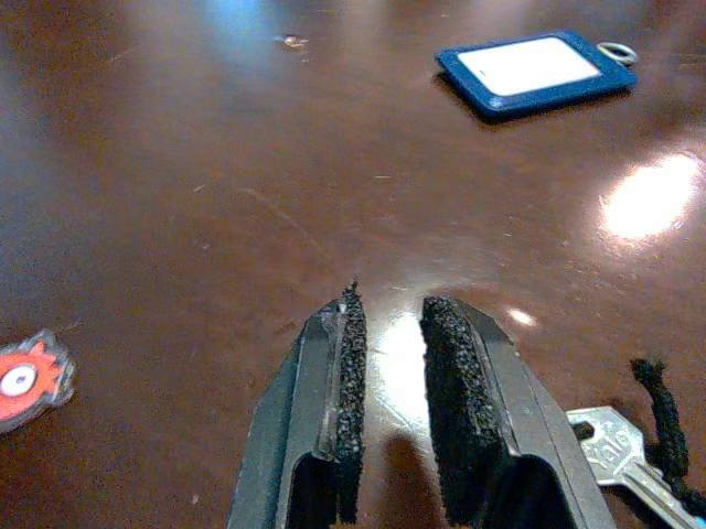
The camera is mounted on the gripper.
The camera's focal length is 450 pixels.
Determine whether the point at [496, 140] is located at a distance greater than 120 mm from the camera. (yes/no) yes
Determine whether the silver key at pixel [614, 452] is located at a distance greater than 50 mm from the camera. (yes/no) yes
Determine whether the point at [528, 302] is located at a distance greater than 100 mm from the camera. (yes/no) yes
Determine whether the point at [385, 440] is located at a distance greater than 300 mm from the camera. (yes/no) no
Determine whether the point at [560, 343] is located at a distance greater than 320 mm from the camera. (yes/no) no
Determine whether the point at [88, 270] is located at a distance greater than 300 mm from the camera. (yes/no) no
